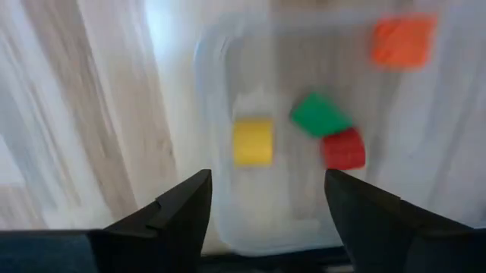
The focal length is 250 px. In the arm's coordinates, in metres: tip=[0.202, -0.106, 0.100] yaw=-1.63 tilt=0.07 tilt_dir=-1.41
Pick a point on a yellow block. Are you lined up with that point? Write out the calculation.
Yellow block: pixel (253, 142)
Spot straight below the gripper: (250, 125)
Offset right in the image ≈ 0.002 m
Offset up in the image ≈ -0.012 m
Image right, in the arm's axes = (cos(yaw), sin(yaw)) = (cos(-1.63), sin(-1.63)) = (-0.059, -0.998)
Image up, in the arm's axes = (-sin(yaw), cos(yaw)) = (0.998, -0.059)
Move = offset right × image right + offset up × image up = 0.002 × (-0.059, -0.998) + (-0.012) × (0.998, -0.059) = (-0.012, -0.001) m
New position = tip + move = (0.202, -0.106) + (-0.012, -0.001) = (0.190, -0.107) m
Distance to move = √((-0.012)² + (-0.001)²) = 0.012 m
Lined up (within 0.02 m)? 0.012 < 0.02, so yes
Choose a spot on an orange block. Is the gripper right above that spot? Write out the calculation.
Orange block: pixel (402, 39)
Spot straight below the gripper: (250, 125)
Offset right in the image ≈ 0.096 m
Offset up in the image ≈ 0.063 m
Image right, in the arm's axes = (cos(yaw), sin(yaw)) = (cos(-1.63), sin(-1.63)) = (-0.059, -0.998)
Image up, in the arm's axes = (-sin(yaw), cos(yaw)) = (0.998, -0.059)
Move = offset right × image right + offset up × image up = 0.096 × (-0.059, -0.998) + 0.063 × (0.998, -0.059) = (0.057, -0.100) m
New position = tip + move = (0.202, -0.106) + (0.057, -0.100) = (0.259, -0.206) m
Distance to move = √(0.057² + (-0.100)²) = 0.115 m
Lined up (within 0.02 m)? 0.115 ≥ 0.02, so no
